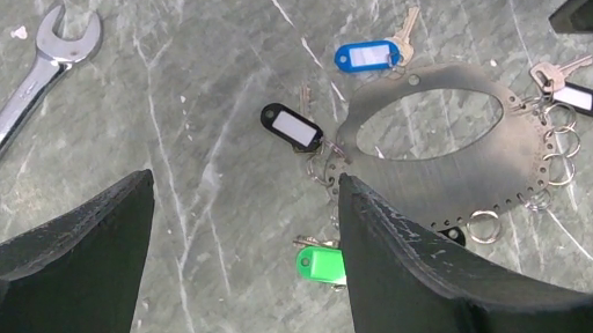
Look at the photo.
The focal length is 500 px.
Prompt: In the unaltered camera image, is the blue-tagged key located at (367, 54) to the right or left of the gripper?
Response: right

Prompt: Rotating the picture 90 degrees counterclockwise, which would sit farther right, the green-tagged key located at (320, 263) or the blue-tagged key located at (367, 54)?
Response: the green-tagged key

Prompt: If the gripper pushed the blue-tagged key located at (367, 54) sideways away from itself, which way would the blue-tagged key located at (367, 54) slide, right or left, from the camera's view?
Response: right

